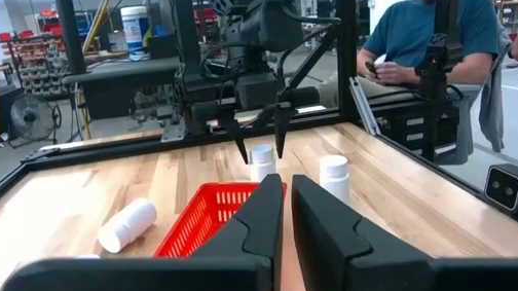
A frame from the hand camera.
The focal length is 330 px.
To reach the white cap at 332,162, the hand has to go right.
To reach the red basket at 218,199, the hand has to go left.
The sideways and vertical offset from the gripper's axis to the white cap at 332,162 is 0.088 meters right and 0.134 meters down.
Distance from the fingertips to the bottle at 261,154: 0.405 meters.
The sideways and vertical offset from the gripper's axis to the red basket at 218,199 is 0.062 meters left and 0.181 meters down.
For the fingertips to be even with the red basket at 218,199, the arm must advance 0.286 meters.
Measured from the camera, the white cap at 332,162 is 0.438 meters away.
